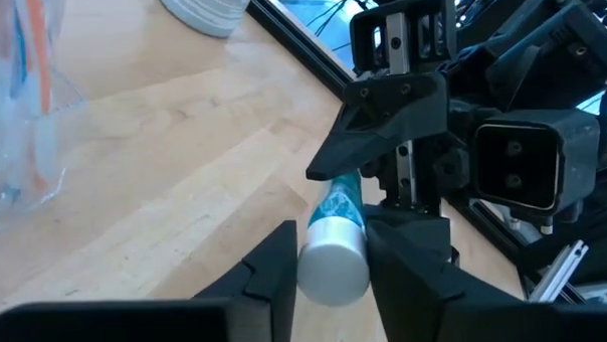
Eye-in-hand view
> In terms of distance to the camera, which is greater: the surface at <184, 266> or the surface at <129, 33>?
surface at <129, 33>
> Estimate the distance from the camera to the surface at <263, 127>. Give it in mm. Number only.
371
> How far away from the viewer does the surface at <302, 203> sit? Give it in mm. Number only.
327
